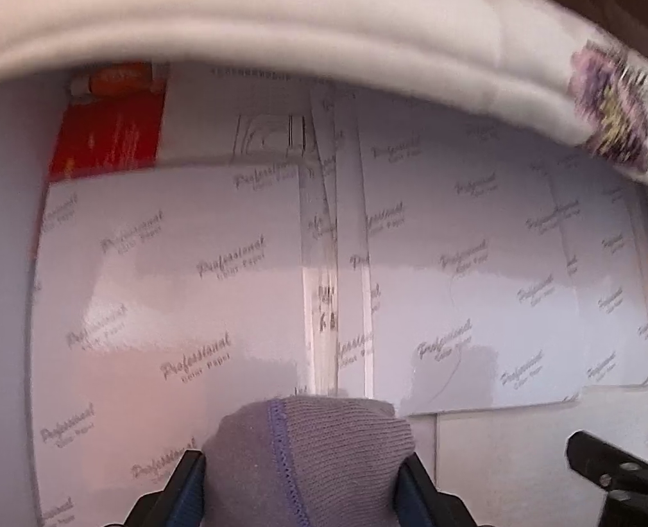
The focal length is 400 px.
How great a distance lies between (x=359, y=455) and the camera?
0.095 m

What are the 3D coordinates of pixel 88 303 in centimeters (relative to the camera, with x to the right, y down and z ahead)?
(-10.2, 1.3, 15.0)

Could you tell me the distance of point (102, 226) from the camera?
161 millimetres

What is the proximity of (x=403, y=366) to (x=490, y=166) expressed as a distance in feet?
0.412

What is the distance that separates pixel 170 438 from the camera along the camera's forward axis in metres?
0.139

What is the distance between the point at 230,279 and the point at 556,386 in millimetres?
174

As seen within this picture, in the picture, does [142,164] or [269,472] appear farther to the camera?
[142,164]

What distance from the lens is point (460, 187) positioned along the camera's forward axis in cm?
19.8

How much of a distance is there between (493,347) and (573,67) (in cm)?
13.1

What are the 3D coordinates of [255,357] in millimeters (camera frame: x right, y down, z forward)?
(-28, 38, 155)

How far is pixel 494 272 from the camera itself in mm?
187

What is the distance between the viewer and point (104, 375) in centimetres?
14.2

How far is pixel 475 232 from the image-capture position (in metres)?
0.191

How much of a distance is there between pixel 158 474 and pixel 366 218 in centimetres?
14.5

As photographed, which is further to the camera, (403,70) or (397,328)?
(397,328)

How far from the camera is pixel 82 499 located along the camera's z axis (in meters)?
0.123

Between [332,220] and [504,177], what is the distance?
0.108m

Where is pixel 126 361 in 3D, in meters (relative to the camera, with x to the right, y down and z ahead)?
(-0.082, 0.038, 0.145)

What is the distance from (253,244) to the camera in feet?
0.556

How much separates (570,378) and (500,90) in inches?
6.34

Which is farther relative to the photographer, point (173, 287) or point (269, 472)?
point (173, 287)
